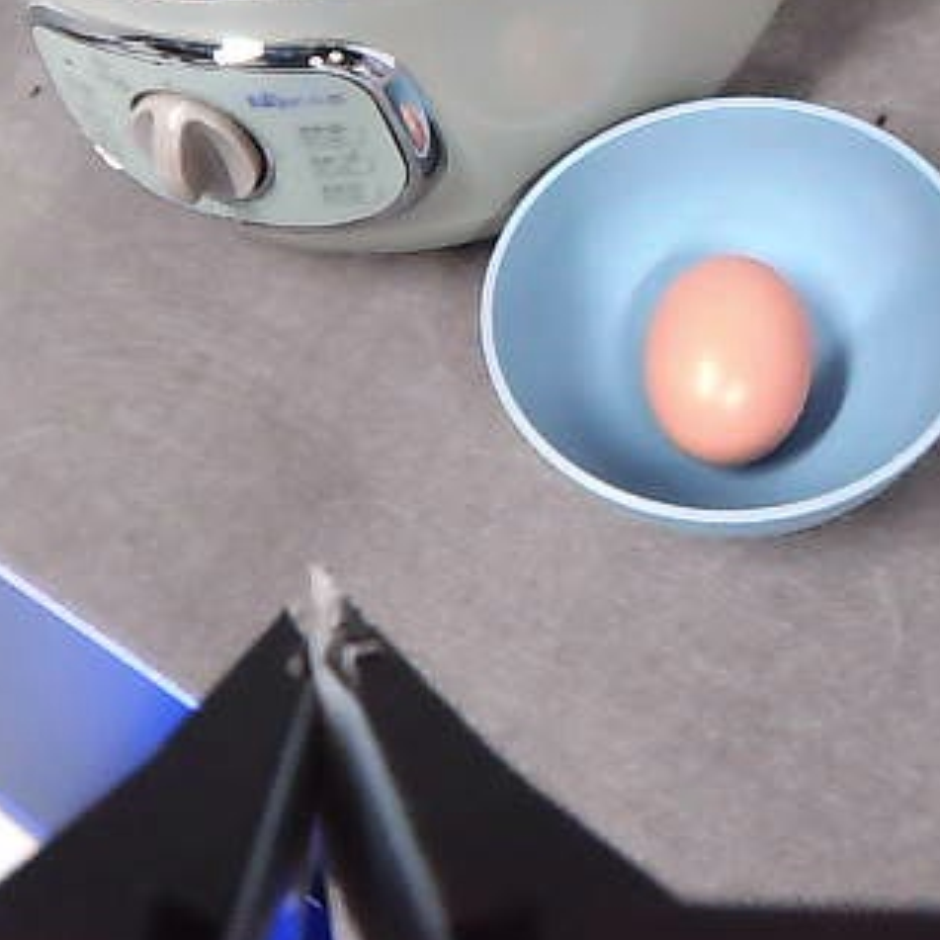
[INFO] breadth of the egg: 0.041 m
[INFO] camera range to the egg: 0.342 m
